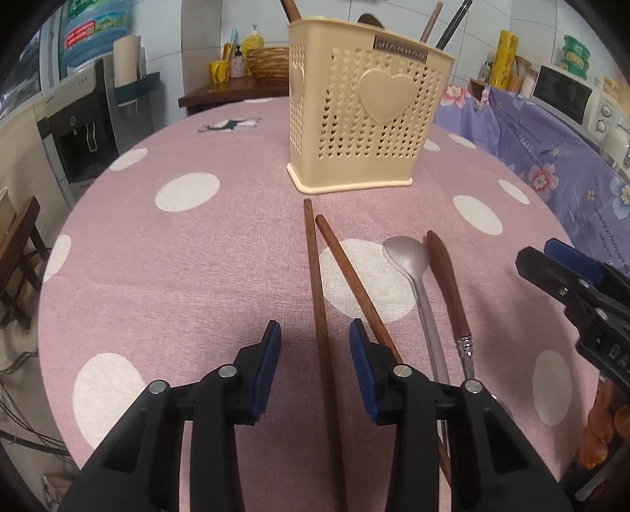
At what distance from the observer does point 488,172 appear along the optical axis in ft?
1.075

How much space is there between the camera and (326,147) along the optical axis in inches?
7.21

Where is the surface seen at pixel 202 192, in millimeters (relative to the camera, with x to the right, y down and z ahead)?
(-109, -70, 209)

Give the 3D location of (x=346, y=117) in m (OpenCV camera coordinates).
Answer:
(0.024, -0.117, 0.166)

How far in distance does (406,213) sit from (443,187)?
3.83 inches

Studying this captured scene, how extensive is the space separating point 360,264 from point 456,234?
4.38 inches

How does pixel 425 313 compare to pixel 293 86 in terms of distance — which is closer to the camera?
pixel 425 313

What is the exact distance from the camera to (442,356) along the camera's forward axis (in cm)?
12.4

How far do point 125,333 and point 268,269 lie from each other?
0.108 meters

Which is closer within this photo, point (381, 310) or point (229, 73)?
point (381, 310)

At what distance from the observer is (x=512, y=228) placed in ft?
0.734

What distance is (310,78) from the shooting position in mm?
133

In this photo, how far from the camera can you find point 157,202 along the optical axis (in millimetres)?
197

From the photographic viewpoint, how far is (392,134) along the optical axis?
189mm

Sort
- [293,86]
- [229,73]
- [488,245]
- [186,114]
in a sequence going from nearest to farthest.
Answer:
[293,86] → [488,245] → [186,114] → [229,73]

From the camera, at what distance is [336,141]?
18.1 centimetres

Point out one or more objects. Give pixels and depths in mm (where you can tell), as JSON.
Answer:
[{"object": "wood-handled utensil", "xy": [445, 268], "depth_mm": 158}, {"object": "pink dotted tablecloth", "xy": [177, 256], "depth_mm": 157}, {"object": "metal spoon", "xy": [406, 256], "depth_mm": 169}, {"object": "microwave", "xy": [563, 95]}, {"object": "cream plastic utensil holder", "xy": [366, 106], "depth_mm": 158}]

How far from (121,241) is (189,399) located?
17.4 centimetres
